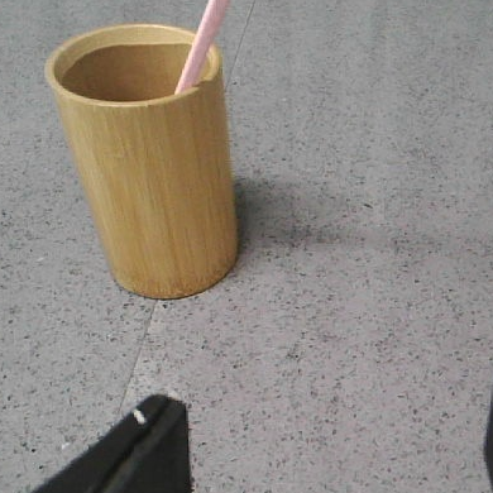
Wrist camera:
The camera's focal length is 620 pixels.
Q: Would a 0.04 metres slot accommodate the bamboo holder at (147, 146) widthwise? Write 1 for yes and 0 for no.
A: 0
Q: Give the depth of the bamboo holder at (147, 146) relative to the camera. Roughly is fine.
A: That's 29 centimetres.
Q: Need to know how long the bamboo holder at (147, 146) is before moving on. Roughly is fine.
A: About 15 centimetres.
